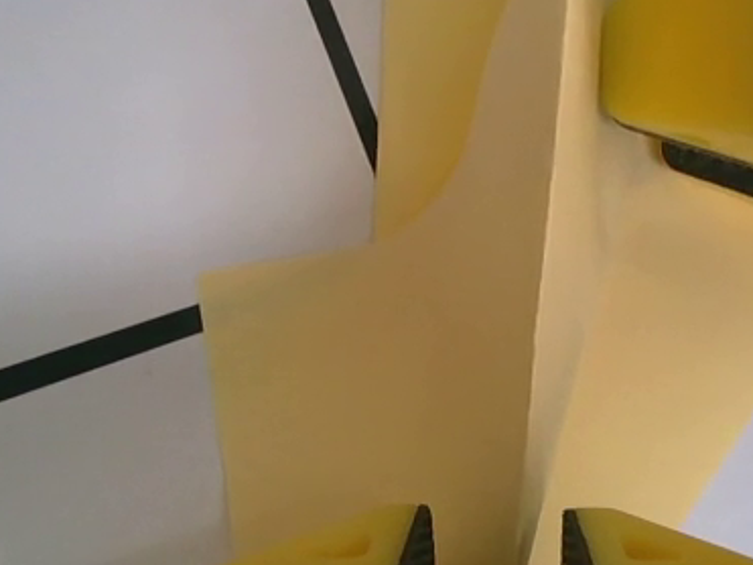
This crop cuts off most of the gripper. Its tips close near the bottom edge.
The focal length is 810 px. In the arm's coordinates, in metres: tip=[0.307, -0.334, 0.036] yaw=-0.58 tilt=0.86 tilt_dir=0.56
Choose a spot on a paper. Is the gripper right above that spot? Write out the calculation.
Paper: at (453, 370)
Where the gripper would land: (425, 535)
Offset right in the image: about 0.004 m
Offset up in the image: about 0.024 m
Image right, in the arm's axes = (cos(yaw), sin(yaw)) = (cos(-0.58), sin(-0.58)) = (0.836, -0.548)
Image up, in the arm's axes = (-sin(yaw), cos(yaw)) = (0.548, 0.836)
Move = offset right * image right + offset up * image up = 0.004 * (0.836, -0.548) + 0.024 * (0.548, 0.836) = (0.016, 0.018) m
Target = tip + move = (0.307, -0.334) + (0.016, 0.018) = (0.323, -0.316) m
Length of the move = sqrt(0.016^2 + 0.018^2) = 0.024 m
Lined up (within 0.02 m)? 0.024 >= 0.02, so no
